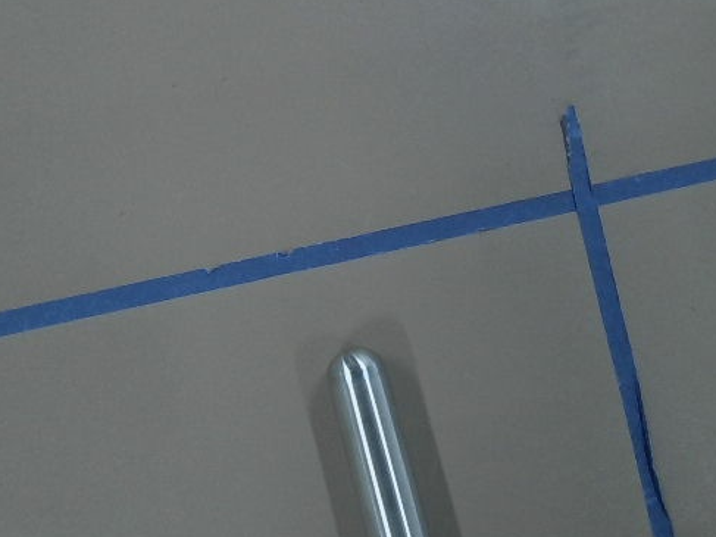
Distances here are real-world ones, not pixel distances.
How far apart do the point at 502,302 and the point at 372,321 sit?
0.06 metres

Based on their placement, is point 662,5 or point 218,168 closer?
point 218,168

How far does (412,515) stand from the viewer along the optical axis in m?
0.27

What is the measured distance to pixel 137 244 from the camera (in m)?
0.28

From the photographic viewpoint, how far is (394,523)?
0.895ft

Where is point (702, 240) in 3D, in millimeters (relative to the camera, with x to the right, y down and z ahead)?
(155, -13, 305)

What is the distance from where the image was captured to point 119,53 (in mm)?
290

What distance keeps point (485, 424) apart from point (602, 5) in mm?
194

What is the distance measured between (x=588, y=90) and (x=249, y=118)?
0.494ft

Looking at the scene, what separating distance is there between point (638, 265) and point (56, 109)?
0.26 meters

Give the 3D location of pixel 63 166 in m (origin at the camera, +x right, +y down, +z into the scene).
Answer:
(-0.120, -0.041, 0.284)

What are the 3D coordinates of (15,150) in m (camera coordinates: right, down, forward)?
(-0.139, -0.048, 0.283)

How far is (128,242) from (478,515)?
0.19 m

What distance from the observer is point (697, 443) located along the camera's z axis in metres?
0.30

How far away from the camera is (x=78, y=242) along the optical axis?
283 mm

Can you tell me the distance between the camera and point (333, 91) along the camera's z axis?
29.6cm

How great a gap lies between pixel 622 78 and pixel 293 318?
0.18 m

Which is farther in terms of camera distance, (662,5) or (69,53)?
(662,5)

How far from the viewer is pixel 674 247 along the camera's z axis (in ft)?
1.00

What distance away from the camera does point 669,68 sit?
31.0 centimetres
